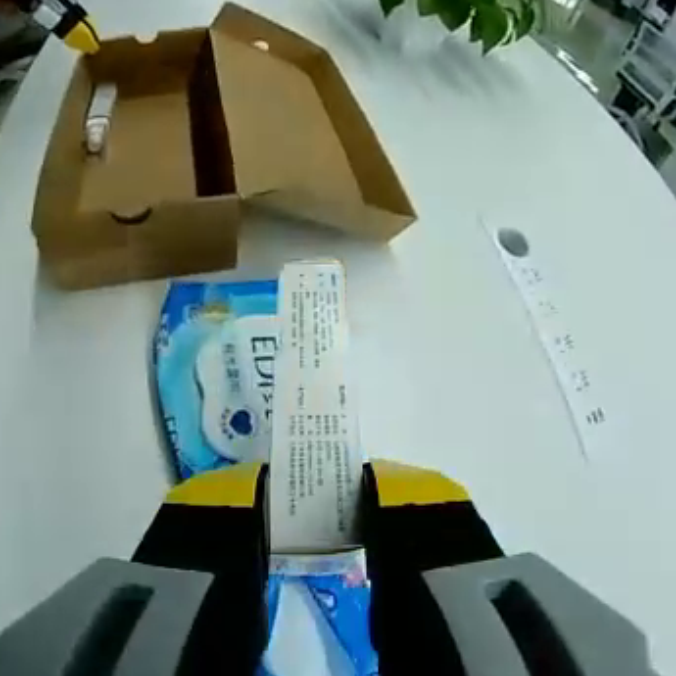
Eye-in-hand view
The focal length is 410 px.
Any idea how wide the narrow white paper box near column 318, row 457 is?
24 millimetres
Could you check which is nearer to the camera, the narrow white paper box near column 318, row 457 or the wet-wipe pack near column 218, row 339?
the narrow white paper box
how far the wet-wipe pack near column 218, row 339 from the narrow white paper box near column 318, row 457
165 millimetres
